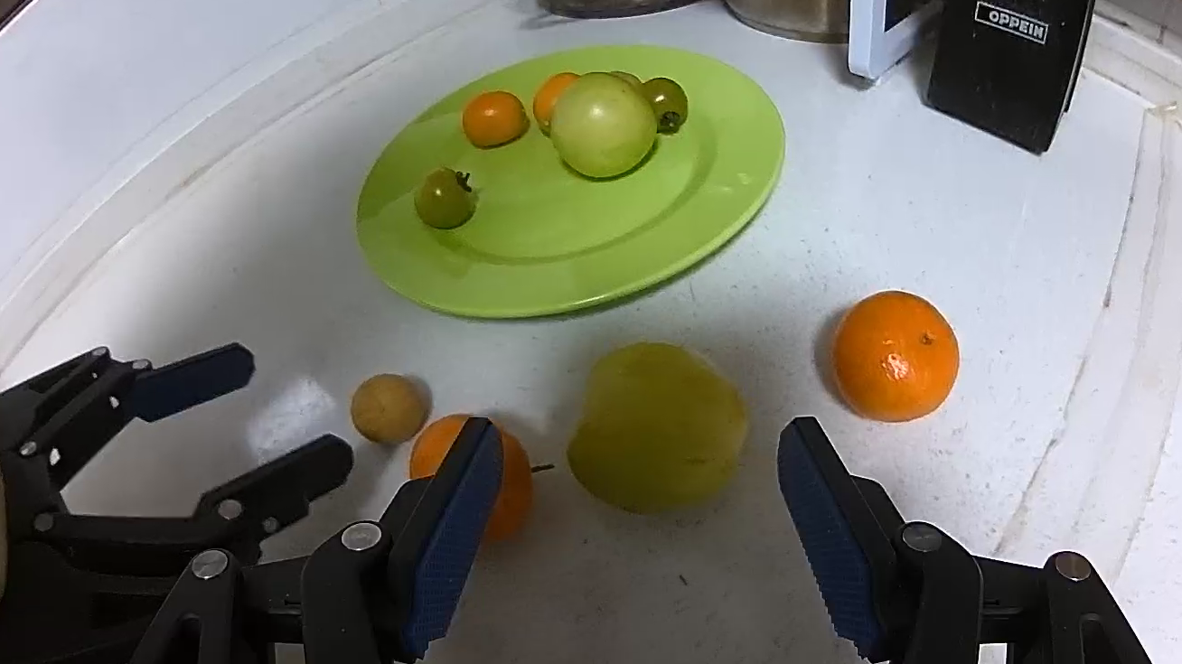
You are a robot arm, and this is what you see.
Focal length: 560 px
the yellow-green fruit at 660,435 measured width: 43 mm
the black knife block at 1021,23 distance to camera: 216 mm
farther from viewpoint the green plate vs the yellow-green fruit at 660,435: The green plate
